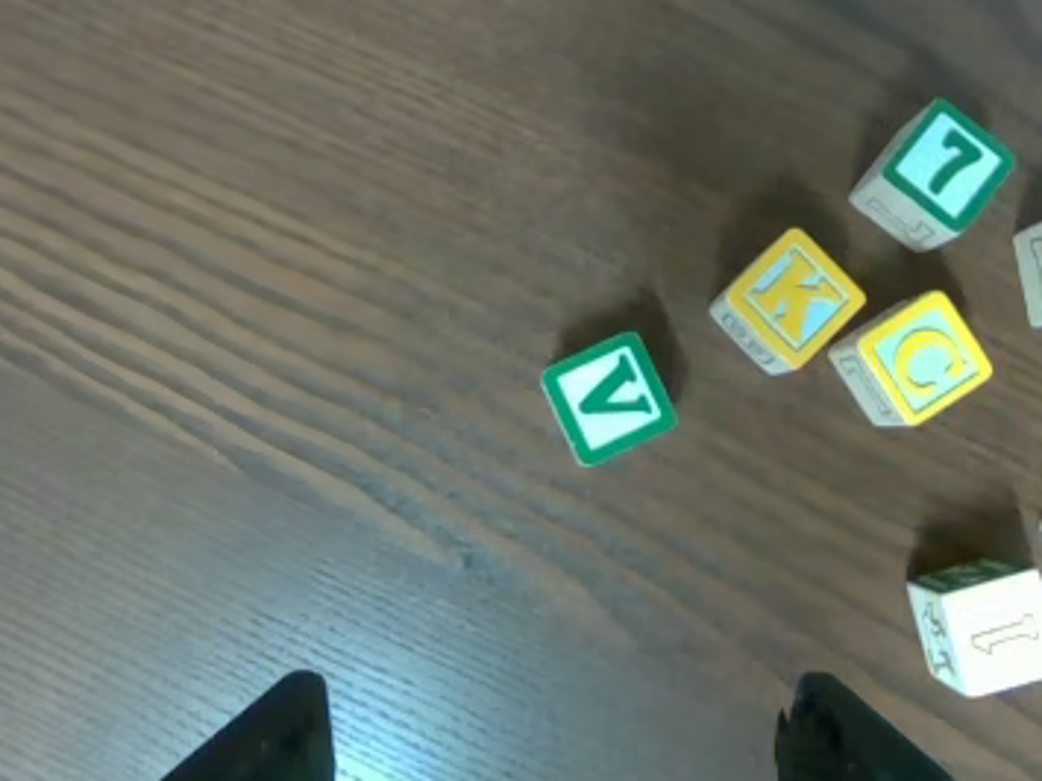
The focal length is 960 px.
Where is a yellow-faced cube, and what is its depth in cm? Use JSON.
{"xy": [788, 303], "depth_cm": 27.1}
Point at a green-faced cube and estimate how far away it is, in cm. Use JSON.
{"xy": [606, 389], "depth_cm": 26.9}
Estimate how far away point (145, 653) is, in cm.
29.5
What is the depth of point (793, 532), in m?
0.298
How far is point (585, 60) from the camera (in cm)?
30.6
